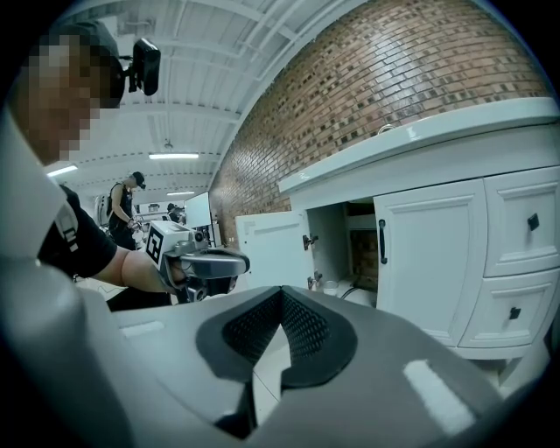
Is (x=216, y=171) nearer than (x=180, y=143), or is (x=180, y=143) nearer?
(x=180, y=143)

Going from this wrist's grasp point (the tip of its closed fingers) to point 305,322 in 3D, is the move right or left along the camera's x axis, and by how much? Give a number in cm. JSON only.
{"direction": "right", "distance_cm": 2.3}

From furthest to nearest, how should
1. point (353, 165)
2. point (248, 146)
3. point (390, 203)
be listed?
point (248, 146) → point (353, 165) → point (390, 203)

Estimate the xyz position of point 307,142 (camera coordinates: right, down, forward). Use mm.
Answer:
(233, -700, 1043)

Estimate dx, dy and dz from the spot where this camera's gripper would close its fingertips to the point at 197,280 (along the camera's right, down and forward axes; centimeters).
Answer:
(-13.7, 4.7, 8.8)

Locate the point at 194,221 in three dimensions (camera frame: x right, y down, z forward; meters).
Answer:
(-2.649, -0.011, 3.648)

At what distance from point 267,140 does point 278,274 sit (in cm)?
167.7

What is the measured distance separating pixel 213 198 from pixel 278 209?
3616 mm

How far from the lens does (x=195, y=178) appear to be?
4189 millimetres

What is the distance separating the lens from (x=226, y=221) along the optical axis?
347.7 cm

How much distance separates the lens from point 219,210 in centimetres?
386.2

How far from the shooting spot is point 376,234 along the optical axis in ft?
2.234

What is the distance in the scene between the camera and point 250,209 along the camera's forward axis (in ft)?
7.096

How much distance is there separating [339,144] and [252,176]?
1.455 meters

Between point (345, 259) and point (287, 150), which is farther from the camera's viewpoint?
point (287, 150)

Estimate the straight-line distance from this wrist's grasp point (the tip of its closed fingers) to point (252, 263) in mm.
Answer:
311

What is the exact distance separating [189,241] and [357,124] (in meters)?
1.054

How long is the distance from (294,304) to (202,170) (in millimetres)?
5079

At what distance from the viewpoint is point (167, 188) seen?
13.646ft

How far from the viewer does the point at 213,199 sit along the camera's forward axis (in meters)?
4.264

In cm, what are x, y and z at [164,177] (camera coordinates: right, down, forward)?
(-411.3, -158.6, 362.8)

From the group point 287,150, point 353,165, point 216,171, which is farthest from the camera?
point 216,171

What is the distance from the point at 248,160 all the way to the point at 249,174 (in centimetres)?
24.4

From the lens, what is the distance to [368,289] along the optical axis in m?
0.677

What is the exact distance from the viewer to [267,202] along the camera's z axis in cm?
173.7

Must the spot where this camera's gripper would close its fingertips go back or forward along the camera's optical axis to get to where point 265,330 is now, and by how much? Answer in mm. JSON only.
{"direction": "back", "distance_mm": 24}
